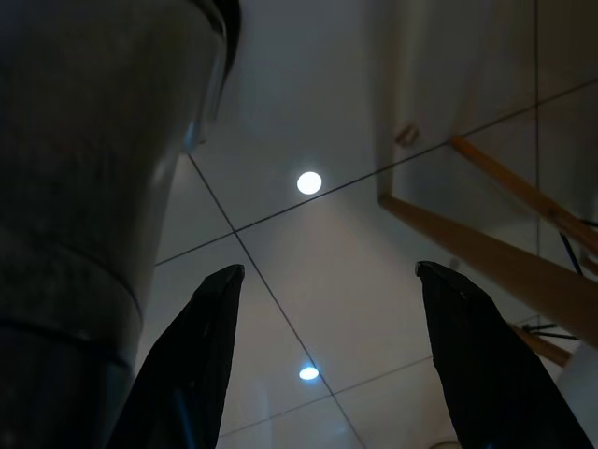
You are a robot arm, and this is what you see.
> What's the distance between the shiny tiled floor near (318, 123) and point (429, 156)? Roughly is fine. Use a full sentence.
Taking depth into account, the shiny tiled floor near (318, 123) and point (429, 156) are 22 cm apart.
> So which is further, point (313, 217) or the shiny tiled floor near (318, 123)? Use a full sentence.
Comparing the shiny tiled floor near (318, 123) and point (313, 217), the more distant object is point (313, 217).
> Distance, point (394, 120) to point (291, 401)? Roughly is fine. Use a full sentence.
In the real scene, point (394, 120) and point (291, 401) are separated by 70 cm, point to point.
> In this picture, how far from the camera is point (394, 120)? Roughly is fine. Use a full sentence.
The distance from the camera to point (394, 120) comes out to 63 cm.
